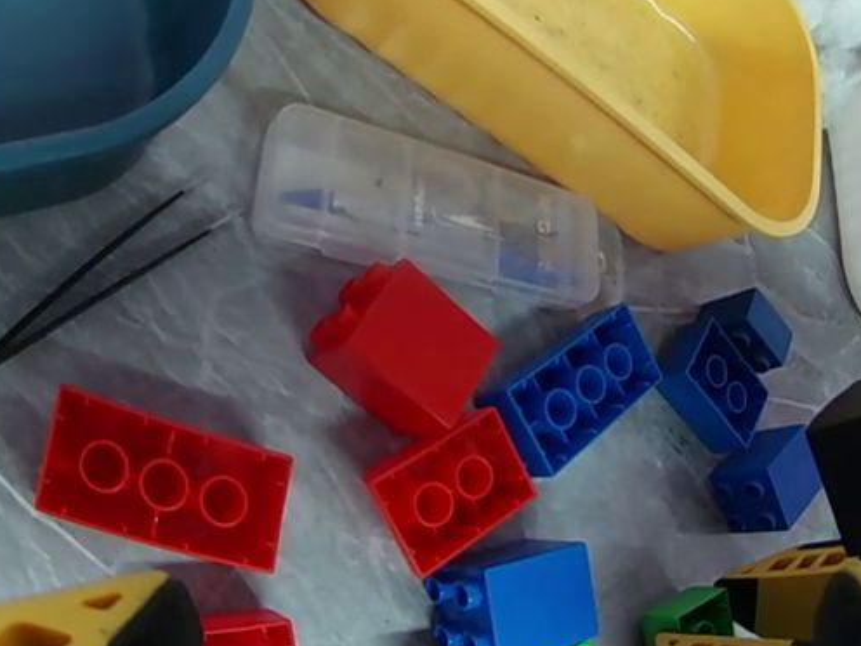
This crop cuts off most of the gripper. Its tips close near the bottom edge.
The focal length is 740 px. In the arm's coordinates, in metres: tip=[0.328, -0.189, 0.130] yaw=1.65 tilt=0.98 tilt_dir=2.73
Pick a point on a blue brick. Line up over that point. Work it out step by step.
Blue brick: pixel (516, 594)
Where the gripper would land: (290, 564)
Offset right in the image ≈ 0.065 m
Offset up in the image ≈ -0.008 m
Image right, in the arm's axes = (cos(yaw), sin(yaw)) = (cos(1.65), sin(1.65)) = (-0.079, 0.997)
Image up, in the arm's axes = (-sin(yaw), cos(yaw)) = (-0.997, -0.079)
Move = offset right × image right + offset up × image up = 0.065 × (-0.079, 0.997) + (-0.008) × (-0.997, -0.079) = (0.003, 0.065) m
New position = tip + move = (0.328, -0.189) + (0.003, 0.065) = (0.331, -0.124) m
Distance to move = √(0.003² + 0.065²) = 0.065 m
Lined up before moving (within 0.02 m)? 0.065 ≥ 0.02, so no
